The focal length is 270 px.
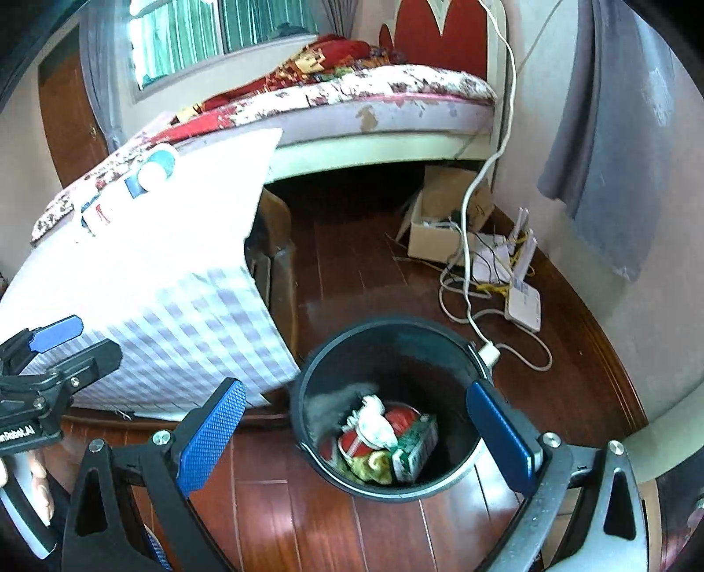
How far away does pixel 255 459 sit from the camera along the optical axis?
0.46 meters

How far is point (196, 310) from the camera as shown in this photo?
20.8 cm

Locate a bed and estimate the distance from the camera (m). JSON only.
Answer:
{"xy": [374, 97], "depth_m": 0.580}

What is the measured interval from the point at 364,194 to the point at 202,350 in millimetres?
1031

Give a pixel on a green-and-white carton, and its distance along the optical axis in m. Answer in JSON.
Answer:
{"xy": [418, 448], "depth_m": 0.370}

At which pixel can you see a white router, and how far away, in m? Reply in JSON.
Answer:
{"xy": [523, 303], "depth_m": 0.612}

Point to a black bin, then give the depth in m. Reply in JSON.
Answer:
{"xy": [387, 352], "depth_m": 0.407}

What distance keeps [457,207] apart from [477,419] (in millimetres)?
932

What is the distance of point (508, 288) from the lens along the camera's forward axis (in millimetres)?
637

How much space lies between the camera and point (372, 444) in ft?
1.29

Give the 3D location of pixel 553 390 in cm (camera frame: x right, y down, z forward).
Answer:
(46.6, 20.5, 48.5)

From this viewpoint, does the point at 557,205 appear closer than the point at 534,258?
Yes

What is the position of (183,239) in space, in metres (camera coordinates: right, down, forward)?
(-0.149, -0.055, 0.196)

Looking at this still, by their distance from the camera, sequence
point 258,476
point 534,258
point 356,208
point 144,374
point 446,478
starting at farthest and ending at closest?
point 356,208 > point 534,258 > point 258,476 > point 144,374 > point 446,478

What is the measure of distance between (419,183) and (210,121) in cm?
77.4

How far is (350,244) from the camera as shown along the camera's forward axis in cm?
88.4

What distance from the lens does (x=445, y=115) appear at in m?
0.63

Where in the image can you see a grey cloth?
[616, 145]

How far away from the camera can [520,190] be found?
71.3 centimetres

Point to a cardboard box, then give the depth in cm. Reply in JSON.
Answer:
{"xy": [445, 216], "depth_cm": 90.2}

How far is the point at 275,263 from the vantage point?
72.5 cm

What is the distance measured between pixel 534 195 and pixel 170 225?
35.59 inches

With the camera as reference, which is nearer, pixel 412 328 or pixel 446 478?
pixel 446 478
